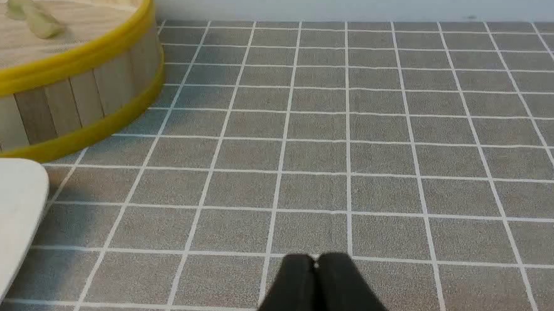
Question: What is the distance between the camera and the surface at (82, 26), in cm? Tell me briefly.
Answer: From the viewpoint of this photo, the surface at (82, 26) is 53.6 cm away.

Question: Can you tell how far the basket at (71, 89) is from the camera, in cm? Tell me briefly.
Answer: Looking through the camera, the basket at (71, 89) is about 39.5 cm away.

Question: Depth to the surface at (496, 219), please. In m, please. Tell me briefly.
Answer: From the lens, the surface at (496, 219) is about 0.339 m away.

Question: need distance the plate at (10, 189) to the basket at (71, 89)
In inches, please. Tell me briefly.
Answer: As the crow flies, the plate at (10, 189) to the basket at (71, 89) is 3.1 in.

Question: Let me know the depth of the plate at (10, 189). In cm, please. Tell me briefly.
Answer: The plate at (10, 189) sits 35.8 cm from the camera.

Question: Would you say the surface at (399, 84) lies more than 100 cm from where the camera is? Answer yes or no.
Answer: no

